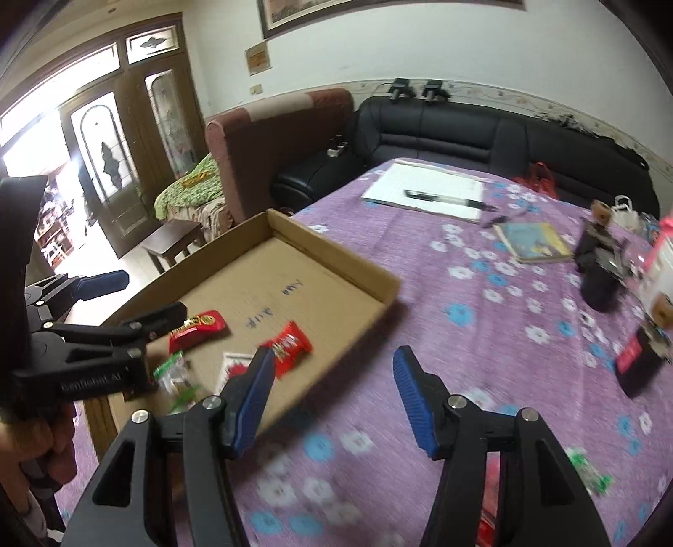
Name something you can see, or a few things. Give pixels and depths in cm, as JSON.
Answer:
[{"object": "small red snack", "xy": [290, 343], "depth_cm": 20.3}]

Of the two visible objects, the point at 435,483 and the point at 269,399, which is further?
the point at 269,399

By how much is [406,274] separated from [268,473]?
0.227m

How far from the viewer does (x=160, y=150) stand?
6.952 ft

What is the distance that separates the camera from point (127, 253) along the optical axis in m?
2.137

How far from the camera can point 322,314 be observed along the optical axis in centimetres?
23.8

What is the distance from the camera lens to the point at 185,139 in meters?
2.335

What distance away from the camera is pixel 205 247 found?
276 millimetres

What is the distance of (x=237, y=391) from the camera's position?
8.2 cm

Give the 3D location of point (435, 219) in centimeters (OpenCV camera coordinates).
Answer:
(14.5, -9.2, 34.5)

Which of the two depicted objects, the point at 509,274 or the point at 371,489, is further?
the point at 509,274

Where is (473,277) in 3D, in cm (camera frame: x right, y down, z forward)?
(15.0, -0.6, 25.3)

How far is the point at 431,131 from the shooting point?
108.3 cm

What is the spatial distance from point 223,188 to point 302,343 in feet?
4.121

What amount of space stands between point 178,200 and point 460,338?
2.095 metres

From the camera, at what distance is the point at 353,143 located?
1.363 m

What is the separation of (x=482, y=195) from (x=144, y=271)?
7.836 ft

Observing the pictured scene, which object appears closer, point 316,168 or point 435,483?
point 435,483
